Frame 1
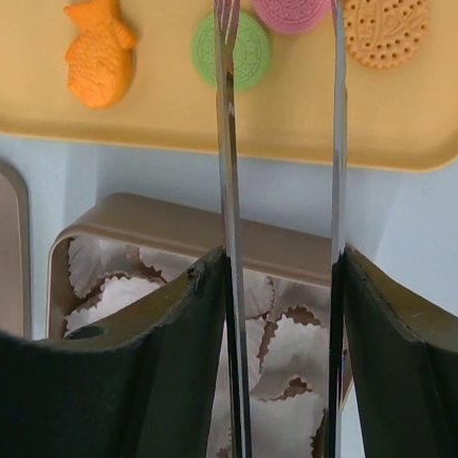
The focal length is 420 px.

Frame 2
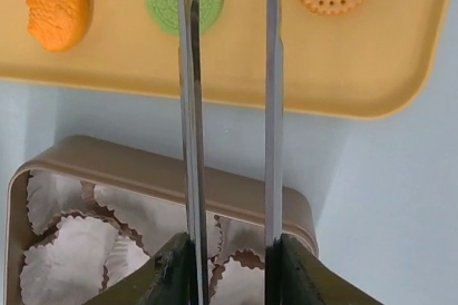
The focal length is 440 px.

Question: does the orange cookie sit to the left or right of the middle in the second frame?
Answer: Left

